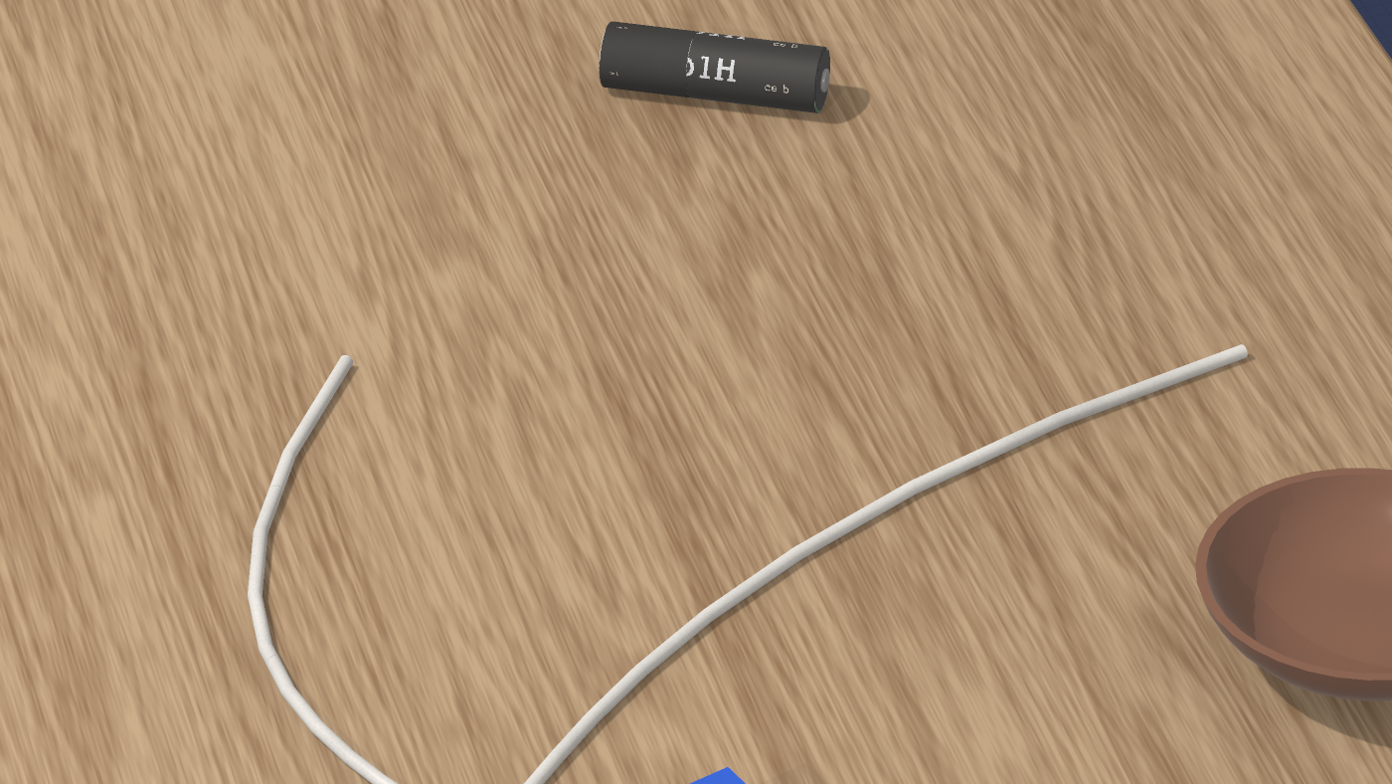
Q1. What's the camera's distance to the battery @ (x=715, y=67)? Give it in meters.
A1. 1.84 metres

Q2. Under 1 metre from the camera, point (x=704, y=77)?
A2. no

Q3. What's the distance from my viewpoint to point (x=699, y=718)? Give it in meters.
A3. 1.61 metres

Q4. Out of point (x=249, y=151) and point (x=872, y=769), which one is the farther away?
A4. point (x=249, y=151)

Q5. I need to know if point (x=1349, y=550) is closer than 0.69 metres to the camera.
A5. no

